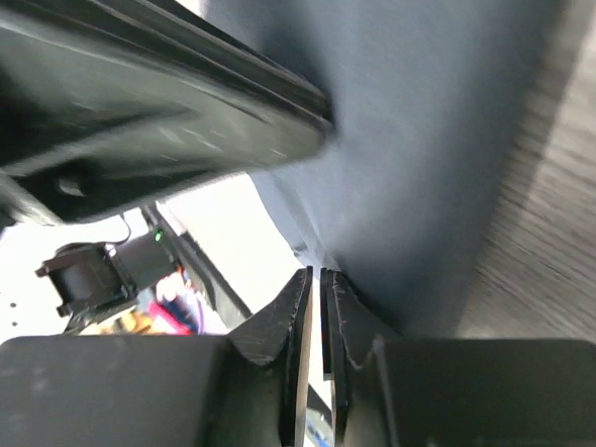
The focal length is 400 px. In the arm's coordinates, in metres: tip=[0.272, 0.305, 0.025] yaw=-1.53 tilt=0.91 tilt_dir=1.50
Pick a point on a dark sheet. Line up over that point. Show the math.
Dark sheet: at (425, 70)
Going straight down, the gripper lands at: (321, 276)
Gap right in the image ~ 0.022 m
Gap up in the image ~ 0.084 m
Image right, in the arm's axes = (cos(yaw), sin(yaw)) = (cos(-1.53), sin(-1.53)) = (0.041, -0.999)
Image up, in the arm's axes = (-sin(yaw), cos(yaw)) = (0.999, 0.041)
Move = gap right * image right + gap up * image up = 0.022 * (0.041, -0.999) + 0.084 * (0.999, 0.041) = (0.085, -0.019) m
Target = tip + move = (0.272, 0.305) + (0.085, -0.019) = (0.357, 0.286) m
Distance to move = sqrt(0.085**2 + (-0.019)**2) = 0.087 m
Lined up before moving (within 0.02 m)? 0.087 >= 0.02, so no
